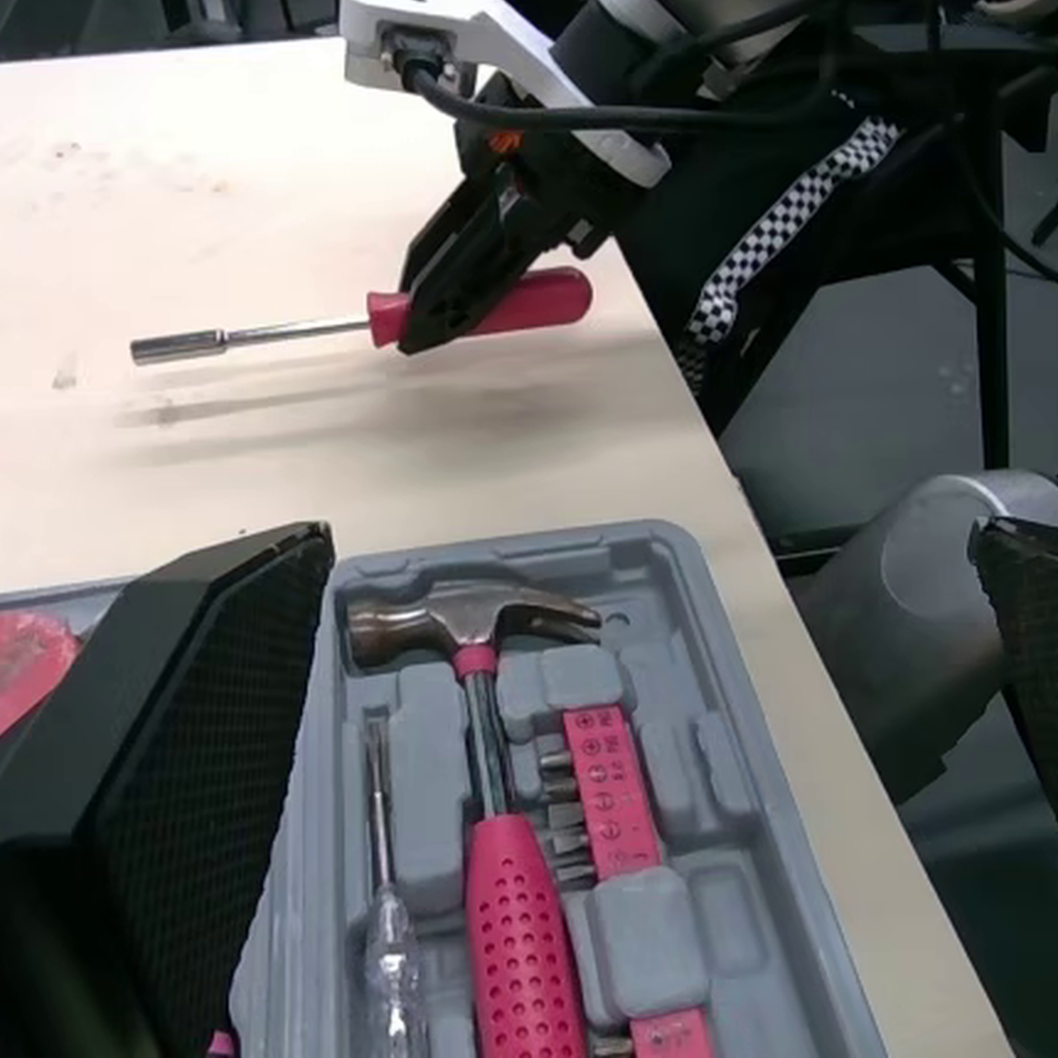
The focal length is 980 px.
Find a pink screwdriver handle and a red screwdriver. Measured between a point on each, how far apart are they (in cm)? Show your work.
Pink screwdriver handle: at (525, 978), depth ~ 20.9 cm
Red screwdriver: at (547, 296), depth ~ 37.7 cm
Offset in the image plane ~ 17.6 cm
Depth offset = 37.7 - 20.9 = 16.8 cm
Total distance = sqrt(offset in the image plane**2 + depth offset**2) = sqrt(17.6**2 + 16.8**2) = 24.3 cm
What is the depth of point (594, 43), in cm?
30.6
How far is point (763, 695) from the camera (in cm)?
28.5
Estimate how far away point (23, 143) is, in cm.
55.3
